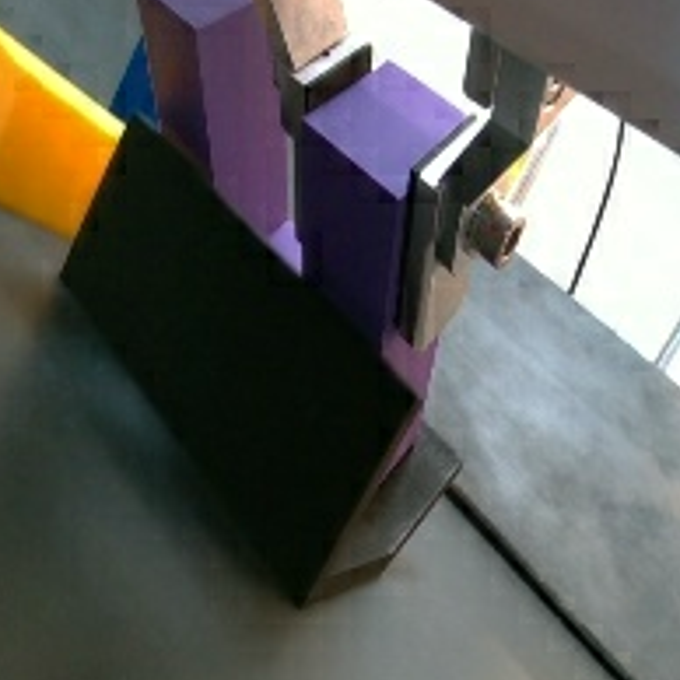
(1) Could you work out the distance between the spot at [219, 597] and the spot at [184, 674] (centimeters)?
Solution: 2.2
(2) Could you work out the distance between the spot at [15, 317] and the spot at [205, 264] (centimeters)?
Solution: 5.0
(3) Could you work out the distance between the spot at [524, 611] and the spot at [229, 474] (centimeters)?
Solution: 19.7
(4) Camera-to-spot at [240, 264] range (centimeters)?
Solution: 15.3
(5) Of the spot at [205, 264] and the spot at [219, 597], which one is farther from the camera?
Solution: spot at [205, 264]
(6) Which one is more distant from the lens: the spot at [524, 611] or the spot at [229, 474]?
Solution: spot at [524, 611]
